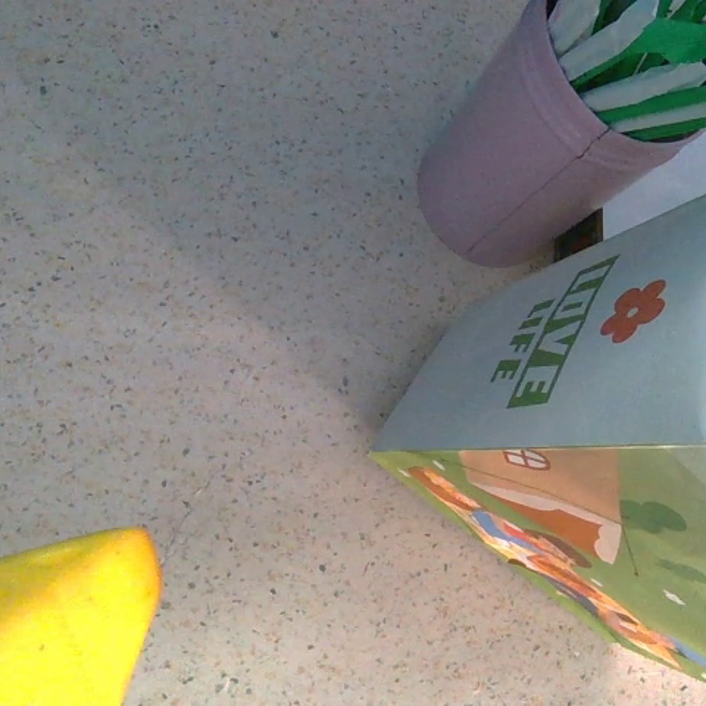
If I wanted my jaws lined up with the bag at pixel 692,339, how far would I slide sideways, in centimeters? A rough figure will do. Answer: 6 centimeters to the right
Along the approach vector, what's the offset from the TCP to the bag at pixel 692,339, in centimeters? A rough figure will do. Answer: ~6 centimeters
